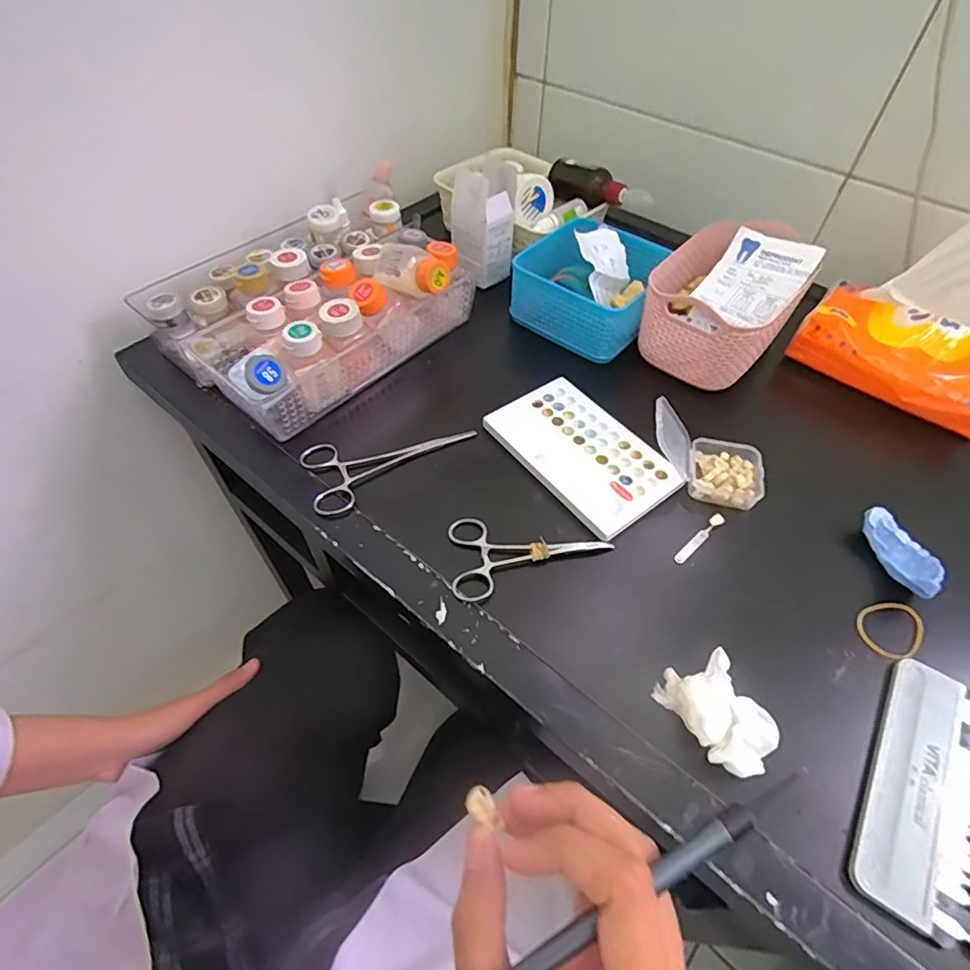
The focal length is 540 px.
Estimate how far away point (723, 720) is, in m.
0.310
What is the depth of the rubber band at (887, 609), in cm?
37.3
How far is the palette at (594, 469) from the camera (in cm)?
46.1
